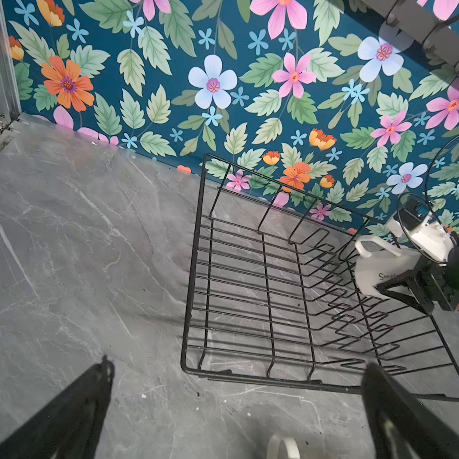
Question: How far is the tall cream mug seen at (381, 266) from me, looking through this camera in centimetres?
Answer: The depth is 43.9cm.

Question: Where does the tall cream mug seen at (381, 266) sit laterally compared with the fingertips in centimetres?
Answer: Roughly 25.2cm to the right.

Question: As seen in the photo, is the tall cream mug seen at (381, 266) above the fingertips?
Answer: Yes.

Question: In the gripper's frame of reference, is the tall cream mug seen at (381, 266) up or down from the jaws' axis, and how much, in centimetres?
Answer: Move 15.8cm down.

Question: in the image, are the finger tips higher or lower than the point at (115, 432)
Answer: In the image, the finger tips appear higher than the point at (115, 432).

